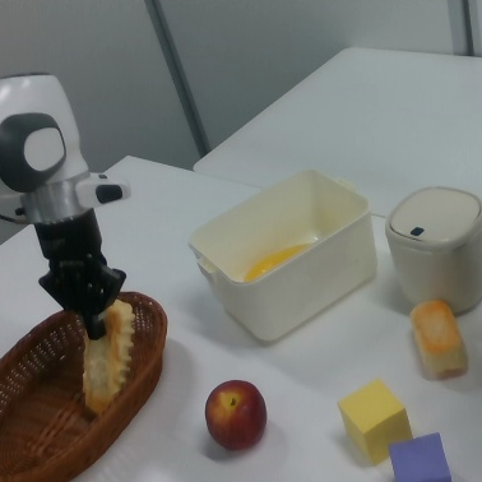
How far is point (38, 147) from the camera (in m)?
0.872
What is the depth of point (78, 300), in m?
1.027
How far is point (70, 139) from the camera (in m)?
0.954
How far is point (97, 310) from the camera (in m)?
1.019
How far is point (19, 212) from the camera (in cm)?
97.6
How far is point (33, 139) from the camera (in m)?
0.864
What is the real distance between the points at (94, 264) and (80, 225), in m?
0.056
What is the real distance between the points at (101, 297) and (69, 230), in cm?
10.2
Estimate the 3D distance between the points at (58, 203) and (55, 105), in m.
0.120
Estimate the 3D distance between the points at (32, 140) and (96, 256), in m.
0.199
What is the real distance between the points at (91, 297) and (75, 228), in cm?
10.4
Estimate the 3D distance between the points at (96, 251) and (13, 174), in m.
0.187
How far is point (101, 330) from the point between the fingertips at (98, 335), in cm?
1.9
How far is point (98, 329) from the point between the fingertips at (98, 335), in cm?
1.9
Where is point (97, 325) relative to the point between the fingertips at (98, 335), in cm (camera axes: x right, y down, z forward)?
0.3, -1.7, -1.6
